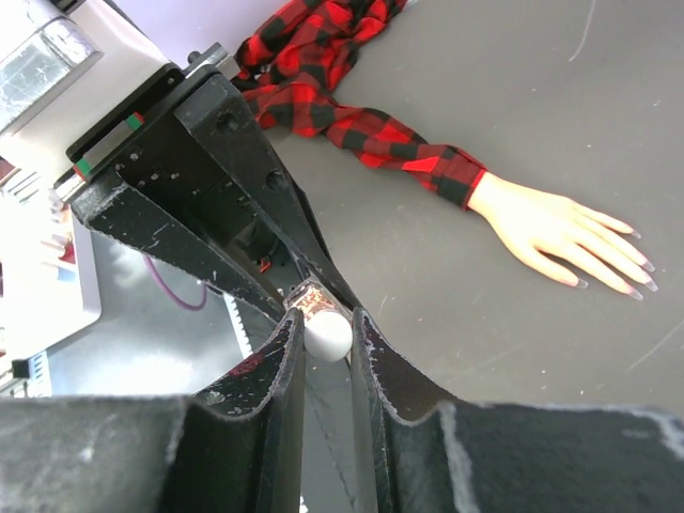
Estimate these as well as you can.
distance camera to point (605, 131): 488 millimeters
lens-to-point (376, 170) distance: 576 millimeters
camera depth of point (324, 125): 575 millimeters
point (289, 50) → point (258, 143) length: 518 millimeters
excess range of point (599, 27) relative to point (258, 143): 369 millimeters
